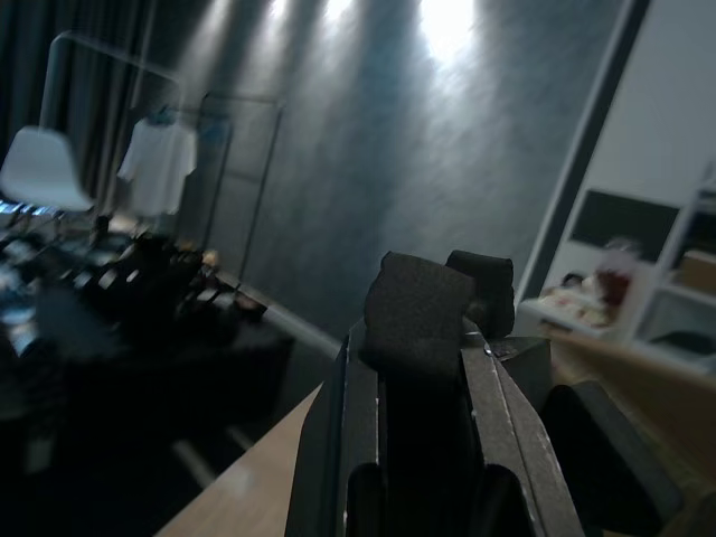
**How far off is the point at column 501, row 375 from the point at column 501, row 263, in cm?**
6.7 cm.

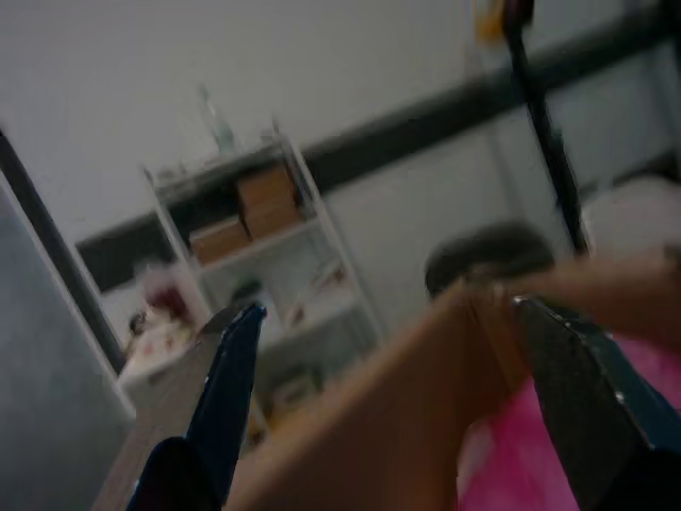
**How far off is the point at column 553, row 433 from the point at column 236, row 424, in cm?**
6.6 cm.

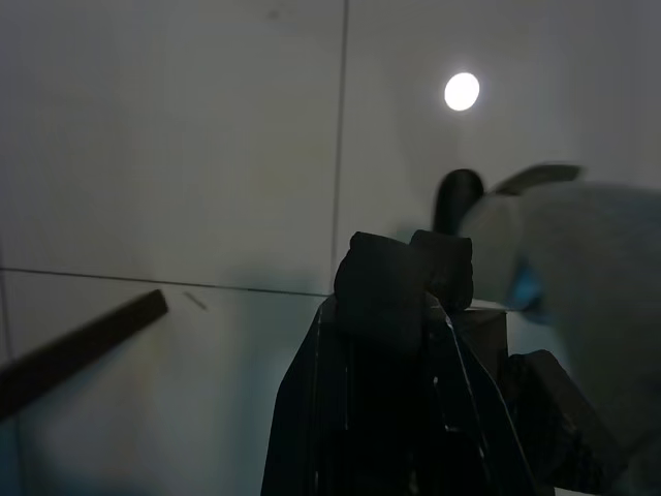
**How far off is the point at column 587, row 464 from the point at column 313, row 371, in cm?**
6.5 cm.

